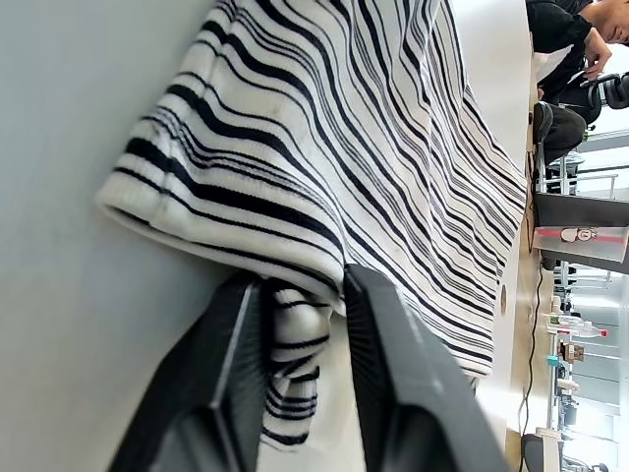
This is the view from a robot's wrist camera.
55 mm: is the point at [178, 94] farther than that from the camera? yep
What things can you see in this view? I can see a black-and-white striped cloth, two dark gripper fingers, a pale table, and a person and cluttered work area in the background.
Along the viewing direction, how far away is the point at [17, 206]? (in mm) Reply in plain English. The distance from the camera to the point at [17, 206] comes out to 62 mm.
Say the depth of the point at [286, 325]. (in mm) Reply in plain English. The point at [286, 325] lies at roughly 79 mm from the camera.
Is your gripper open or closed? My gripper is mostly closed, with its fingers pinching the fabric.
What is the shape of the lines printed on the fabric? Long, thin stripes
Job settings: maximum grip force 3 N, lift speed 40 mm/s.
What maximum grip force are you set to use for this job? The maximum grip force is set to 3 N.
